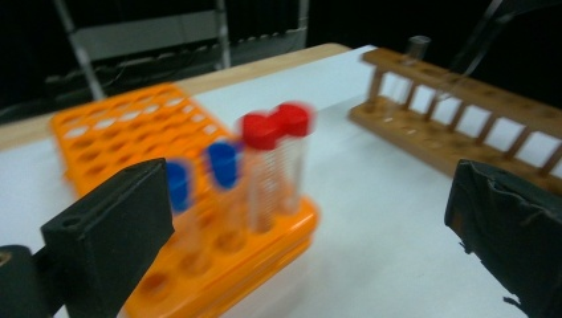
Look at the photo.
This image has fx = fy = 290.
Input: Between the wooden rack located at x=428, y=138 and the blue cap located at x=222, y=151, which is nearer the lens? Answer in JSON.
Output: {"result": "blue cap"}
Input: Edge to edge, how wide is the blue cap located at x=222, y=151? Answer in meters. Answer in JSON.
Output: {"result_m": 0.011}
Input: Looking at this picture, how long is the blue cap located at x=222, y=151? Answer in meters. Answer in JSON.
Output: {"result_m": 0.021}
